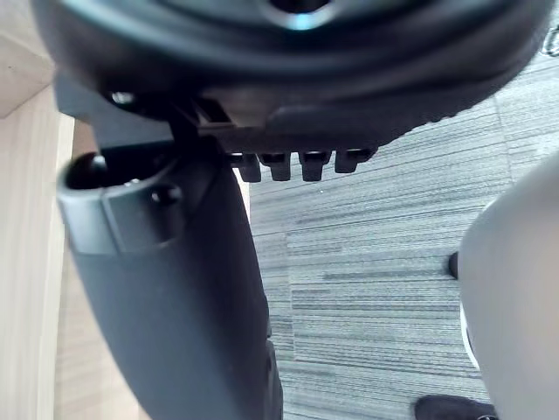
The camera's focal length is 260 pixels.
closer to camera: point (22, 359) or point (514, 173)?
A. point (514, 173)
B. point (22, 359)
B.
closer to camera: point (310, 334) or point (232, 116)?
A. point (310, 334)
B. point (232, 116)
B.
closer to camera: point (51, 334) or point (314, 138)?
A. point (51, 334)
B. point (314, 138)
B.
